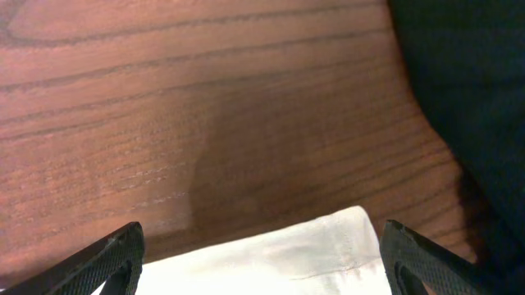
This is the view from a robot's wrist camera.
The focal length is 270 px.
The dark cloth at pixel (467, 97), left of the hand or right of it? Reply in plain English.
To line up with the dark cloth at pixel (467, 97), the gripper must shift right.
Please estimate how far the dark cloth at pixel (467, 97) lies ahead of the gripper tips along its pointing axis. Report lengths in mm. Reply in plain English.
The along-axis distance from the fingertips to the dark cloth at pixel (467, 97) works out to 41 mm.
